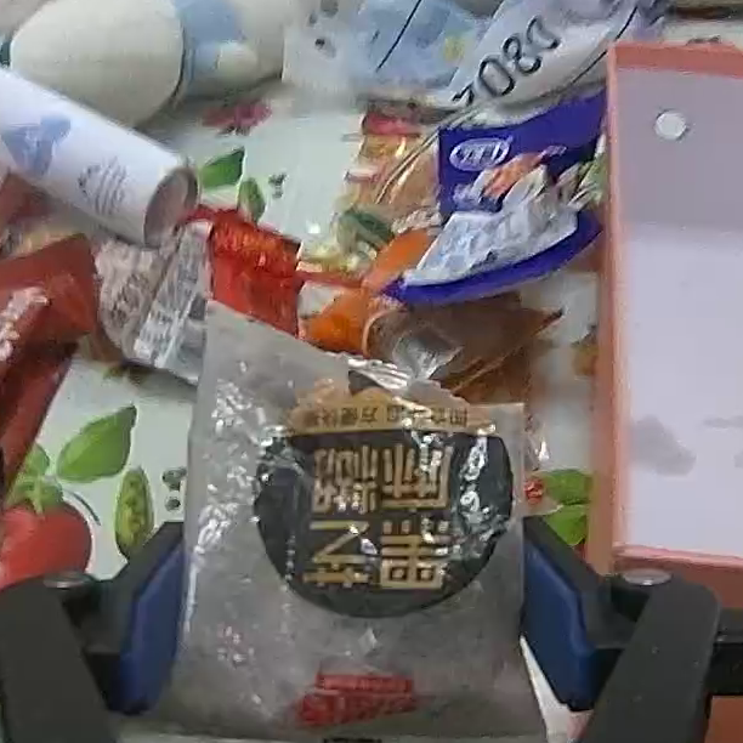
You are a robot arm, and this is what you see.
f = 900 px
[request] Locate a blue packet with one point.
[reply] (505, 205)
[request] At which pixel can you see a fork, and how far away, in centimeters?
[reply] This image doesn't seem to have a fork in it.
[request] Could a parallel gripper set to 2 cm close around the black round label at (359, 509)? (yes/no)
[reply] No.
